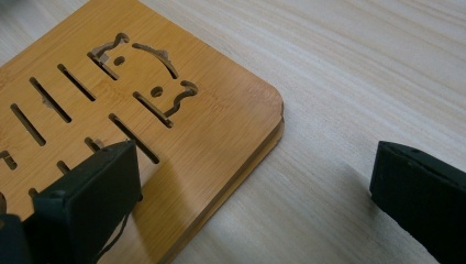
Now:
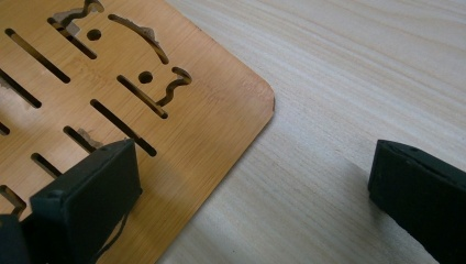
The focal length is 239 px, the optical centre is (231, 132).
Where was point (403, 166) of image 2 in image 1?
on the gripper
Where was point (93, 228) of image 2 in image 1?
on the gripper
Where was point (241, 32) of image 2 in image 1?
[314, 69]
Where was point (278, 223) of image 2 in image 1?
out of view
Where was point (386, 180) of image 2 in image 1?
on the gripper
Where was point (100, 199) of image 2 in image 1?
on the gripper
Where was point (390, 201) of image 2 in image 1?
on the gripper
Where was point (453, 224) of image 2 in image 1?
on the gripper
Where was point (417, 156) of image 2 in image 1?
on the gripper
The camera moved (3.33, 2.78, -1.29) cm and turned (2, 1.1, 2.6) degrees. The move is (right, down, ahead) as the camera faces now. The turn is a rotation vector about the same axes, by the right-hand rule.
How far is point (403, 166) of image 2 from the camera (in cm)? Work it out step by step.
Match in image 1: it moves with the camera, so can't triangulate
Depth ~ 7.2 cm
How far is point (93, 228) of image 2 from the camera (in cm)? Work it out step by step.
Match in image 1: it moves with the camera, so can't triangulate
Depth ~ 5.8 cm
